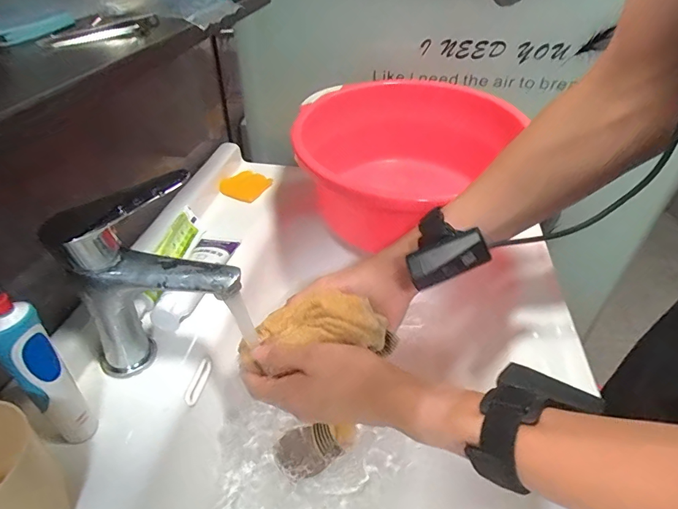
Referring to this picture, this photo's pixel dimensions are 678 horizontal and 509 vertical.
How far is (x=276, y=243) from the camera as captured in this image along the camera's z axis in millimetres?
611

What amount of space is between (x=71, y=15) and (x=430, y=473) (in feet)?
1.78

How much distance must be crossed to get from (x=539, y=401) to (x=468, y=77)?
52.2 centimetres

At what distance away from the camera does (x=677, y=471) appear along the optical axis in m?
0.19

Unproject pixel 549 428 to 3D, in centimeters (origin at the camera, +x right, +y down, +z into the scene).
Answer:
(11.8, 9.8, 23.6)

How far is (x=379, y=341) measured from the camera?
43.8 centimetres

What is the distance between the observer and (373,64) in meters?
1.00

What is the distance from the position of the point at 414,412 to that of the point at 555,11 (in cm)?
57.1

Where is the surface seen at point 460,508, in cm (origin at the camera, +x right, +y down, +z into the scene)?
(12.0, 25.1, 41.5)

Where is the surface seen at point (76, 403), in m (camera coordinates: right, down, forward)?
(-0.202, 0.115, 0.323)

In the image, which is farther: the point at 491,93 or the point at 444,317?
the point at 491,93

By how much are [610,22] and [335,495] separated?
68.2 cm

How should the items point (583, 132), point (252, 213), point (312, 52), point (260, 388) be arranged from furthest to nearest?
point (312, 52)
point (252, 213)
point (260, 388)
point (583, 132)

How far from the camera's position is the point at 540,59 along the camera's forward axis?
0.60 meters

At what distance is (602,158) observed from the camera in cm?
32.8

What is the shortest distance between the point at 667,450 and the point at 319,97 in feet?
1.78

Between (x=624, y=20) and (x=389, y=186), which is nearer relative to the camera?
(x=624, y=20)

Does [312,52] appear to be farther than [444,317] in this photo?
Yes

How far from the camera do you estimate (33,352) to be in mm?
279

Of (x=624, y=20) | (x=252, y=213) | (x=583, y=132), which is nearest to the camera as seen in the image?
(x=624, y=20)

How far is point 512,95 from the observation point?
63.8 centimetres

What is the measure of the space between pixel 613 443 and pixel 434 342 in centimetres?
34.6

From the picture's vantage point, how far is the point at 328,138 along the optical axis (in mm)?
610
